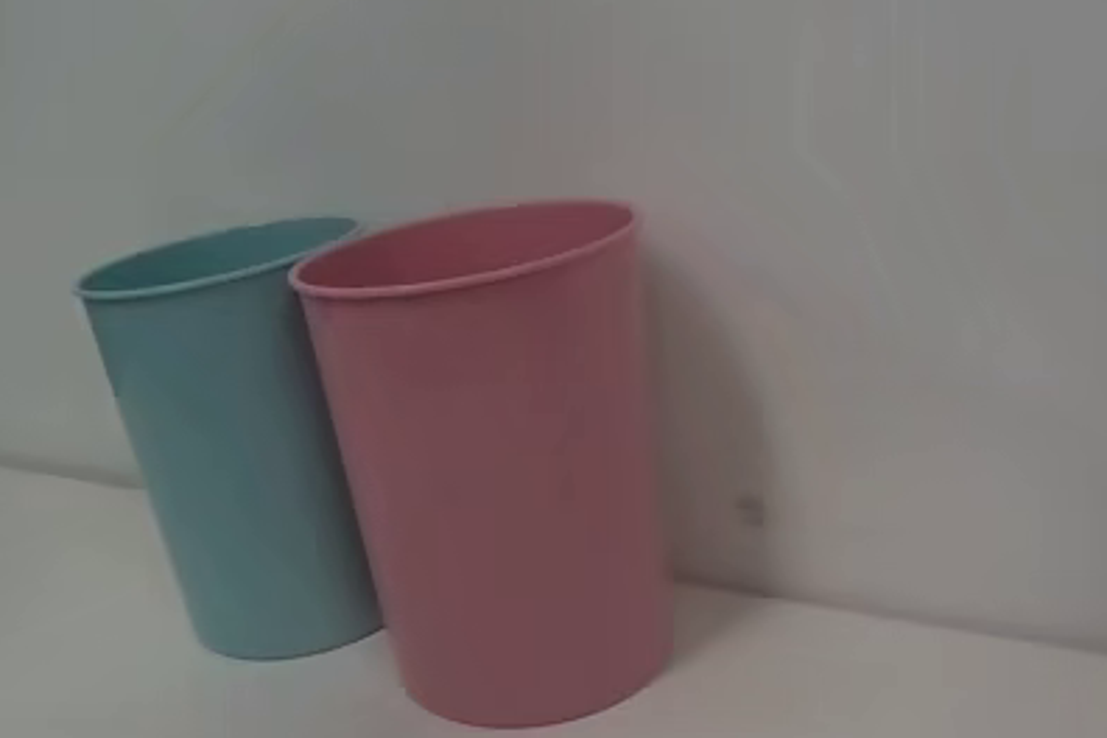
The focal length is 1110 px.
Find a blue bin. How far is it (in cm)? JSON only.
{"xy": [241, 443], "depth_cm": 57.5}
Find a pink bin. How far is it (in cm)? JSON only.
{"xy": [501, 454], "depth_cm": 47.3}
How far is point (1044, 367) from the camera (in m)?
0.47
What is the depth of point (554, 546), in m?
0.49
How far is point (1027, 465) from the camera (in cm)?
49.6
